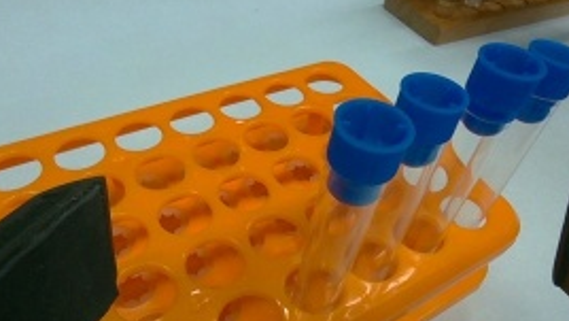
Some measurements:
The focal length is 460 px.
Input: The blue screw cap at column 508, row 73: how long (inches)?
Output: approximately 0.9 inches
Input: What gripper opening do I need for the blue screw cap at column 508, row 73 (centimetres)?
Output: approximately 1.4 centimetres
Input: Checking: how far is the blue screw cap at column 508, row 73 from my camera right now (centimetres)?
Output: approximately 11.5 centimetres
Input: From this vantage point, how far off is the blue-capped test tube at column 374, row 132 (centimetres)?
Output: approximately 9.6 centimetres
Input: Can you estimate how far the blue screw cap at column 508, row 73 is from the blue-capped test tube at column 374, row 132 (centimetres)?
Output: approximately 4.5 centimetres
